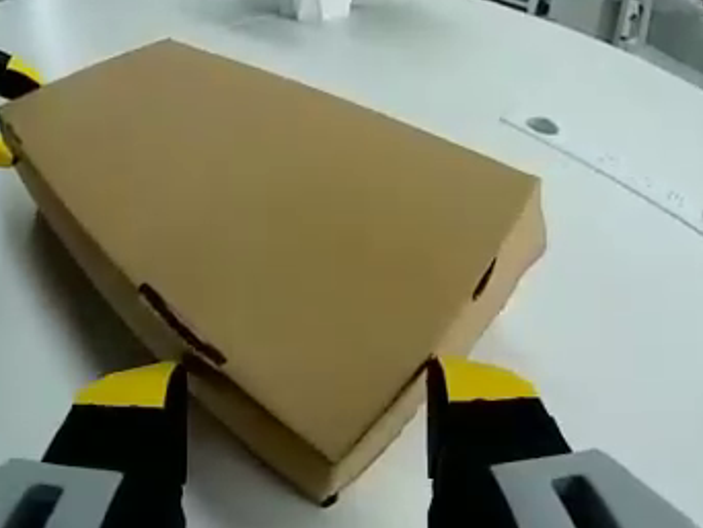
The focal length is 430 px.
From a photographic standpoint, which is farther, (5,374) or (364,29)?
(364,29)

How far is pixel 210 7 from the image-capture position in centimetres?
69.8

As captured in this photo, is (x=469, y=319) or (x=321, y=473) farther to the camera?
(x=469, y=319)

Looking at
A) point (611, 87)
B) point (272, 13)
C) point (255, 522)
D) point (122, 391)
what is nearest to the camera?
point (122, 391)

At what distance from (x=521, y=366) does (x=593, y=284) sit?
0.306 feet

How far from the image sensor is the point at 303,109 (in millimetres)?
203

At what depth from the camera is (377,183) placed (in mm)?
166

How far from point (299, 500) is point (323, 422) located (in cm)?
9.6

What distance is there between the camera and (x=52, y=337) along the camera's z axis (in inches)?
8.07

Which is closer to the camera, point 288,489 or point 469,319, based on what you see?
point 469,319

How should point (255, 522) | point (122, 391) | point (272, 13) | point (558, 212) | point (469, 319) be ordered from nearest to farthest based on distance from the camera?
1. point (122, 391)
2. point (469, 319)
3. point (255, 522)
4. point (558, 212)
5. point (272, 13)

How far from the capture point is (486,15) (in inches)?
30.60

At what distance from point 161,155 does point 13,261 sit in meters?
0.17

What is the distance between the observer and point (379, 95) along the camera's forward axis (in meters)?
0.45

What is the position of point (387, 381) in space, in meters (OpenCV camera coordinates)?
(0.010, 0.031, 0.112)

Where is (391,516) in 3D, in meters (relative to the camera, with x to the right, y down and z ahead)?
(0.020, 0.113, 0.168)

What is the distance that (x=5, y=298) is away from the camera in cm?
21.5

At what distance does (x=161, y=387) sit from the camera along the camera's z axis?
0.312ft

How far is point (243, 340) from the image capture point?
0.12m

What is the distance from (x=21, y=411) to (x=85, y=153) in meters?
0.14

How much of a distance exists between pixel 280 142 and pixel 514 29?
757 mm

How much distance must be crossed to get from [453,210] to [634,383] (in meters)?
0.17

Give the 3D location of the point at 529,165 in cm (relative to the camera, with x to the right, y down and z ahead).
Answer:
(16.5, -8.4, 36.9)
